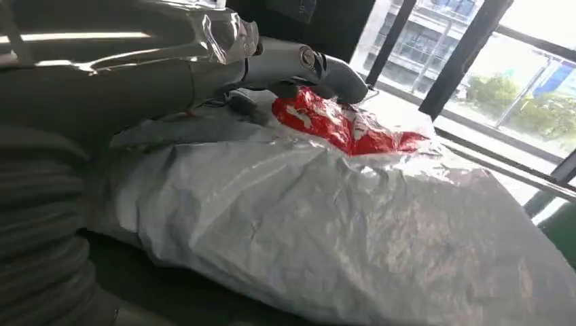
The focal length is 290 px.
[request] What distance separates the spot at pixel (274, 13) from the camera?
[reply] The camera is 268 mm from the spot at pixel (274, 13).
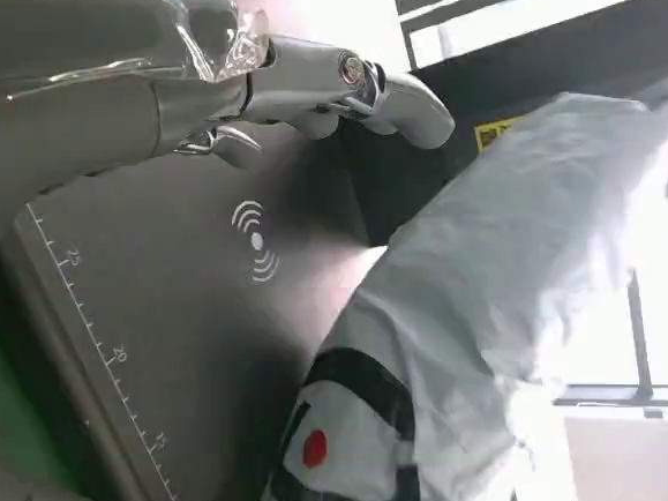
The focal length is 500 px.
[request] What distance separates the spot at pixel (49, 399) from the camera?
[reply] The camera is 210 mm from the spot at pixel (49, 399).
